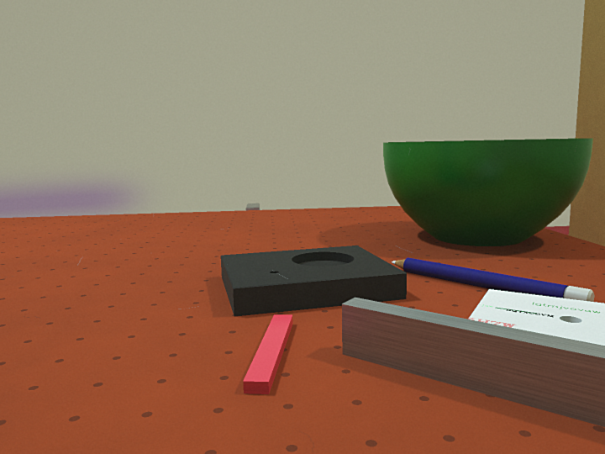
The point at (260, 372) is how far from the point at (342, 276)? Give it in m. about 0.09 meters
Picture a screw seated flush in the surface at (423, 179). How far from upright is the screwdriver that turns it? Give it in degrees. about 75°
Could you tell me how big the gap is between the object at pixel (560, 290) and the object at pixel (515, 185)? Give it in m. about 0.06 meters
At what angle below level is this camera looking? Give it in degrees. about 10°
